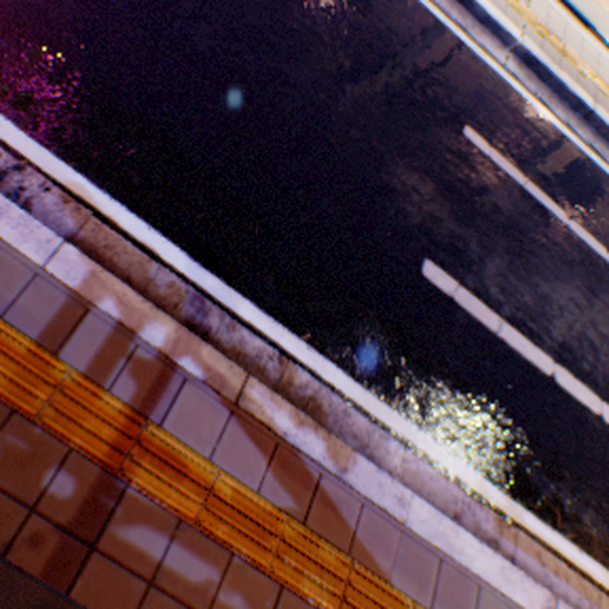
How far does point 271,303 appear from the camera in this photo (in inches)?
192

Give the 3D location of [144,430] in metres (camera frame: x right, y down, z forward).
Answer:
(-0.87, 0.66, 3.80)

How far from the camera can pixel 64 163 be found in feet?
14.1

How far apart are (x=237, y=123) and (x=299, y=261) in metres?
1.24

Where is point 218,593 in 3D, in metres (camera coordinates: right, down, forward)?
(-0.45, 1.46, 3.75)

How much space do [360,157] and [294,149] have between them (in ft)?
2.43

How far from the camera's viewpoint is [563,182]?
7978mm

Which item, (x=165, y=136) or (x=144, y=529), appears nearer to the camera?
(x=144, y=529)

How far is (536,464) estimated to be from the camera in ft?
19.2

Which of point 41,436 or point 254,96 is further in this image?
point 254,96

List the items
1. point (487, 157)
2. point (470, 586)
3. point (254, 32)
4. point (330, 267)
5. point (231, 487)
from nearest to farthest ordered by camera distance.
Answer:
1. point (231, 487)
2. point (470, 586)
3. point (330, 267)
4. point (254, 32)
5. point (487, 157)

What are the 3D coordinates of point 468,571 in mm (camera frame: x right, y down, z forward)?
(1066, 1704, 4749)

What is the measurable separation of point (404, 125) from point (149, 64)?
2.73m

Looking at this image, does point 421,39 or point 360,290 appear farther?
point 421,39

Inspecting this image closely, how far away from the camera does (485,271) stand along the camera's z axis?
645 centimetres

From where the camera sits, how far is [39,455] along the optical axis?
345 cm

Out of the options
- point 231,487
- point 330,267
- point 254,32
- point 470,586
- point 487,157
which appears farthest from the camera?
point 487,157

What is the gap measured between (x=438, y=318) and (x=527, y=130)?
3.47m

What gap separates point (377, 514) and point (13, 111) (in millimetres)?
3474

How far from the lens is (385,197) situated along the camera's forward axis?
603 cm

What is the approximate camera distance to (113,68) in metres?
4.80

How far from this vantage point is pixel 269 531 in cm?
403

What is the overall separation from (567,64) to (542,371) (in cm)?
484
